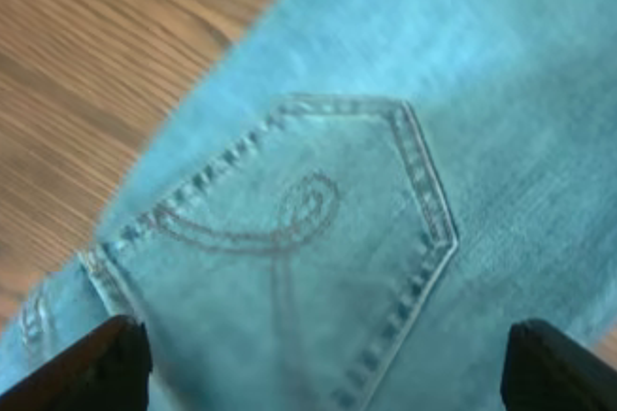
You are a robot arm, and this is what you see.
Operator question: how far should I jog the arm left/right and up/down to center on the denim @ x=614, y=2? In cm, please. right by 11.7; up by 1.3
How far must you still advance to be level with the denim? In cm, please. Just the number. 17.7
